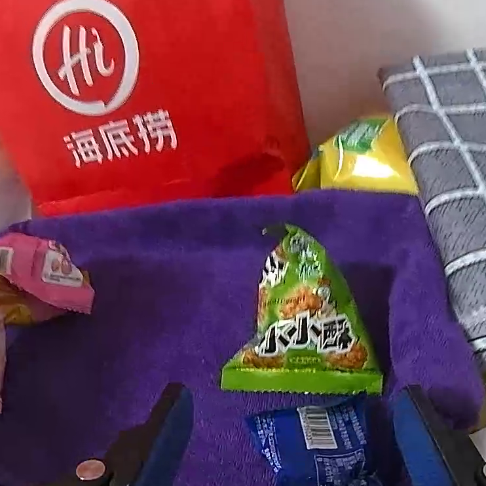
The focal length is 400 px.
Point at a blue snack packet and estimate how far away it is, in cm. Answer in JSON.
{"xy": [325, 464], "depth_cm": 13.9}
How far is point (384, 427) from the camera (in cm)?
16.1
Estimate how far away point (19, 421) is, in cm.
19.2
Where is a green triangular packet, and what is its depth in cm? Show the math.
Position in the image: (304, 327)
Edges: (301, 393), (308, 233)
Span in pixels = √((308 − 301)² + (393 − 233)²) = 160 px
True span ≈ 7.2 cm
Depth = focal length × true span ÷ span in pixels = 400 × 7.2 ÷ 160 = 18.0 cm
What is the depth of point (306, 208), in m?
0.246
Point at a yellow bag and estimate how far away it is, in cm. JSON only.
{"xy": [363, 158], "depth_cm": 25.1}
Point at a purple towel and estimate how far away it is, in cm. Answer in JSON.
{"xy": [168, 314], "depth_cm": 23.6}
